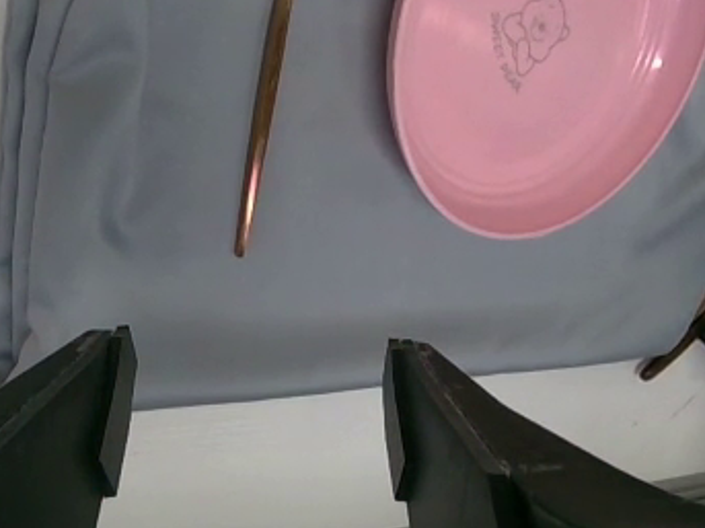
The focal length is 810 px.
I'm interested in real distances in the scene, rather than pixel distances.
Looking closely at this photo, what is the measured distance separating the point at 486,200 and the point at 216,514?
0.214 meters

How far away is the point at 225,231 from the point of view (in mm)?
345

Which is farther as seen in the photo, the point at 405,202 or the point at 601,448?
the point at 601,448

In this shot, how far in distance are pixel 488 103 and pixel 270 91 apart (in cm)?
12.0

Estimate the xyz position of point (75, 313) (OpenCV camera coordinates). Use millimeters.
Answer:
(-111, 20, 315)

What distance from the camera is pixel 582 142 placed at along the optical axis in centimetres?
43.8

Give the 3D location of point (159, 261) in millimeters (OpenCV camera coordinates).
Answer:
(-81, -1, 331)

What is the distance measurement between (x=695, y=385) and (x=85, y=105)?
527mm

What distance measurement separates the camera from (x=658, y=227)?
517mm

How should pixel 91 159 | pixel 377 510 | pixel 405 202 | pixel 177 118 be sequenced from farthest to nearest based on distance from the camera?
1. pixel 377 510
2. pixel 405 202
3. pixel 177 118
4. pixel 91 159

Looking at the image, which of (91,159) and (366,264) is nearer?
(91,159)

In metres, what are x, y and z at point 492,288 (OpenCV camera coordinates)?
(0.077, 0.014, 0.456)

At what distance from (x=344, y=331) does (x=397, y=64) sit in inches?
5.42

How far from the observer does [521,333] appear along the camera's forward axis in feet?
1.592

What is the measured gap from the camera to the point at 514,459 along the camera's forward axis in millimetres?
90

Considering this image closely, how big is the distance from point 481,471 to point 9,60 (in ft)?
0.794

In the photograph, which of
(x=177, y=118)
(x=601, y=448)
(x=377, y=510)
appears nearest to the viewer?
(x=177, y=118)

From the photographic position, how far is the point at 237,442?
40.5 cm

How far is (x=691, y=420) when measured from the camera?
2.164ft

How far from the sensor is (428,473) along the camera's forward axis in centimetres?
11.5

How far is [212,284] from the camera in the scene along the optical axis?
353 mm

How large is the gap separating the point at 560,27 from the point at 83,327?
0.871 ft

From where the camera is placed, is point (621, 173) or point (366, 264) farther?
point (621, 173)
